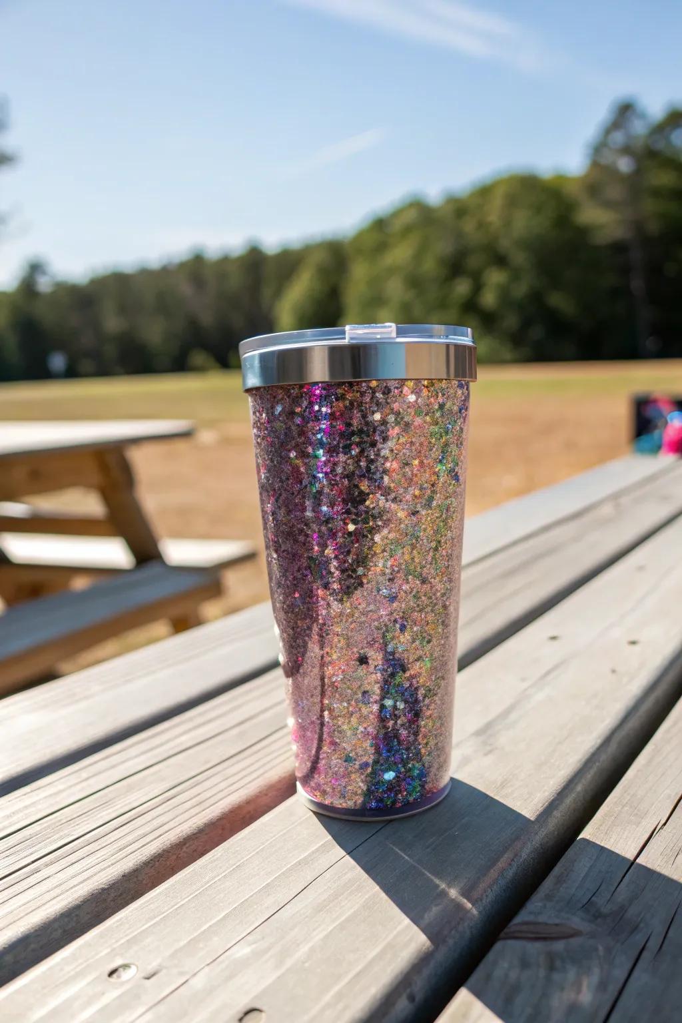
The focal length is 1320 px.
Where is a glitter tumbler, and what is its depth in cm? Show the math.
Pixel: (366, 553)
Edge pixels: (358, 328), (370, 818)
Apparent span = √((370 - 358)² + (818 - 328)²) = 490 px
Real span ≈ 18.4 cm
Depth = focal length × real span / apparent span = 1320 × 18.4 / 490 = 49.6 cm
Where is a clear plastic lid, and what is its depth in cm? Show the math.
Pixel: (360, 354)
Edge pixels: (242, 358), (475, 350)
Apparent span = √((475 - 242)² + (358 - 350)²) = 233 px
Real span ≈ 8.5 cm
Depth = focal length × real span / apparent span = 1320 × 8.5 / 233 = 48.2 cm
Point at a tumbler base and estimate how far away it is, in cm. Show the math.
Pixel: (372, 813)
Edge pixels: (309, 809), (446, 795)
Apparent span = √((446 - 309)² + (809 - 795)²) = 138 px
Real span ≈ 5.4 cm
Depth = focal length × real span / apparent span = 1320 × 5.4 / 138 = 51.7 cm
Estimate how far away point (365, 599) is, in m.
0.493
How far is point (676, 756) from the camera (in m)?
0.546
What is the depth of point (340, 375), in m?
0.480
